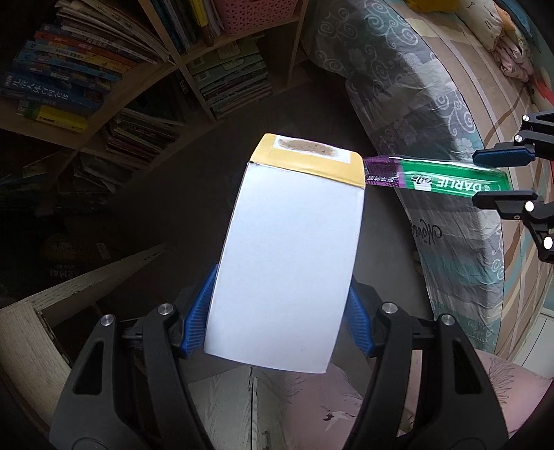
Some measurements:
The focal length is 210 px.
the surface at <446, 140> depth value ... 0.315m
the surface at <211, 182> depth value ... 0.688m
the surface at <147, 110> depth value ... 0.475m
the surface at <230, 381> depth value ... 0.628m
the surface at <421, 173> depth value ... 0.132m
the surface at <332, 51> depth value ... 0.445m
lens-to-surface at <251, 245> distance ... 0.091m
